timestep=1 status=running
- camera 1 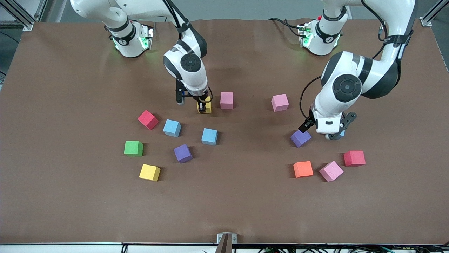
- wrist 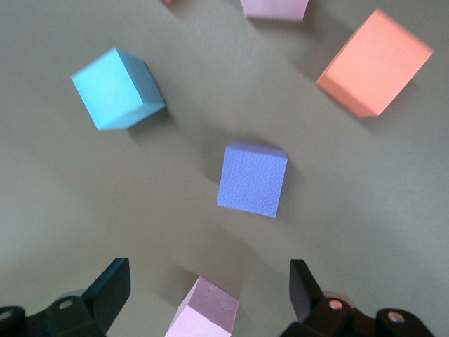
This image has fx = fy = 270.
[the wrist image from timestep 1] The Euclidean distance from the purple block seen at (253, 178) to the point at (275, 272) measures 0.151 metres.
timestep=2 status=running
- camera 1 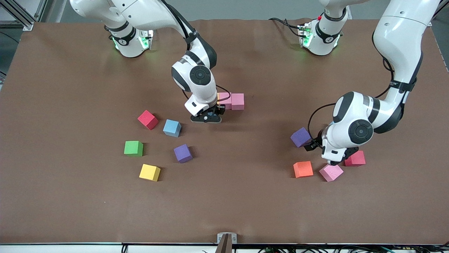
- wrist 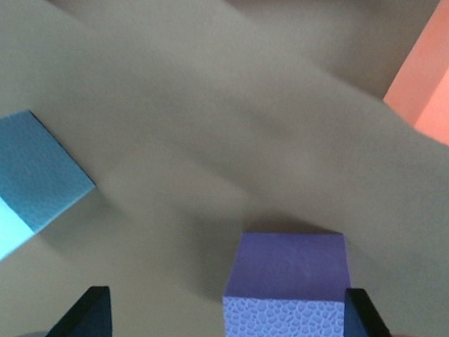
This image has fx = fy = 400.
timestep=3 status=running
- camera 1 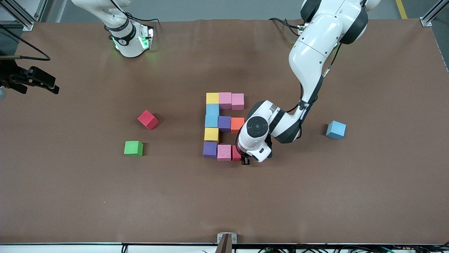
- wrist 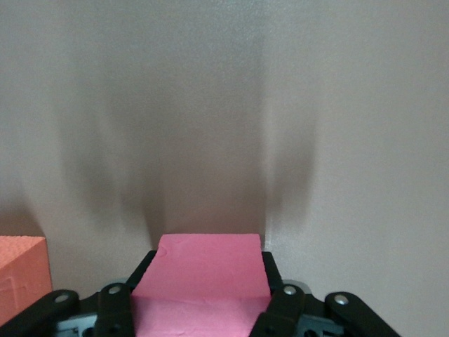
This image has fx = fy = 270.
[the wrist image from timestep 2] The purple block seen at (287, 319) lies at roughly 0.182 metres from the camera.
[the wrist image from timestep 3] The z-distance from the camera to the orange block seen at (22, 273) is 0.149 metres.
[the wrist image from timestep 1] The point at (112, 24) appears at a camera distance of 0.320 metres.
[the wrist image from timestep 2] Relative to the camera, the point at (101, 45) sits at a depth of 0.216 metres.
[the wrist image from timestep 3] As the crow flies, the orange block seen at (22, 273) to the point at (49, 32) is 0.131 metres.
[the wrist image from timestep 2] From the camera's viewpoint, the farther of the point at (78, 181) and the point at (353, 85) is the point at (78, 181).
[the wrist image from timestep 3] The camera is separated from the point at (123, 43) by 0.140 metres.
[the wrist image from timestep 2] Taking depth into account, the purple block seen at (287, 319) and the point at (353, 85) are 0.119 metres apart.
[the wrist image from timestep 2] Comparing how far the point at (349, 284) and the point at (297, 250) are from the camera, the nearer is the point at (349, 284).
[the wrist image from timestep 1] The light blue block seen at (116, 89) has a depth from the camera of 0.274 metres.
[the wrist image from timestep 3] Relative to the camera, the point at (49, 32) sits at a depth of 0.140 metres.
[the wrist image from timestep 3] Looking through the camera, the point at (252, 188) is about 0.158 metres away.
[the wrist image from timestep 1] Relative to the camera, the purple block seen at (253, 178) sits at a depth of 0.267 metres.
